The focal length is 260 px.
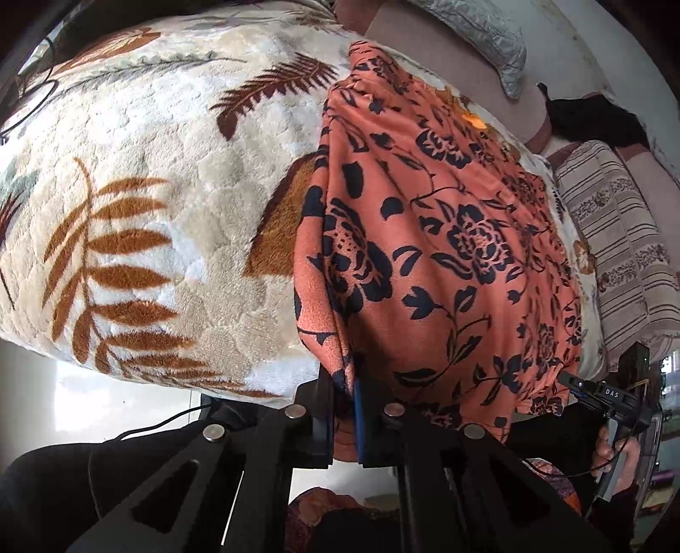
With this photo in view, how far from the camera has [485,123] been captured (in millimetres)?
428

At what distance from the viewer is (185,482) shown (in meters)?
0.04

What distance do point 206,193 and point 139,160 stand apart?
0.178 feet

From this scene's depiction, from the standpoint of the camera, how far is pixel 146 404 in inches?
20.46

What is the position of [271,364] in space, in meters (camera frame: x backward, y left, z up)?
(-0.134, 0.037, -0.039)

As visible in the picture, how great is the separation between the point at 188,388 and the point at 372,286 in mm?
134

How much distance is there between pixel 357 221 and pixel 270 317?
0.07 m

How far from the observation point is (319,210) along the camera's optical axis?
0.13 metres

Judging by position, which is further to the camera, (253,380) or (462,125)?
(462,125)

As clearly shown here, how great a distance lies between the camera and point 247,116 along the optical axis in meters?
0.15

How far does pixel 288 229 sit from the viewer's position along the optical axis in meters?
0.14

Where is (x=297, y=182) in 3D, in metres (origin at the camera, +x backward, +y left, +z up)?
(-0.146, 0.025, 0.067)

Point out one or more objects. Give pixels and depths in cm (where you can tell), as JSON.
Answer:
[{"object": "orange floral garment", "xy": [446, 238], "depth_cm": 18.6}, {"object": "pillow", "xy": [480, 30]}, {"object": "leaf-print blanket", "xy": [140, 204], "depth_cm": 10.3}]

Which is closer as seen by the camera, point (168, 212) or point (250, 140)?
point (168, 212)

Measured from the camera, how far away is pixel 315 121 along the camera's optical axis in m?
0.18

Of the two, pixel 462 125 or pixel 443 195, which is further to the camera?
pixel 462 125

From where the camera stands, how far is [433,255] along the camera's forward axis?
0.17 m

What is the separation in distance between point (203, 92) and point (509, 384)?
337 millimetres
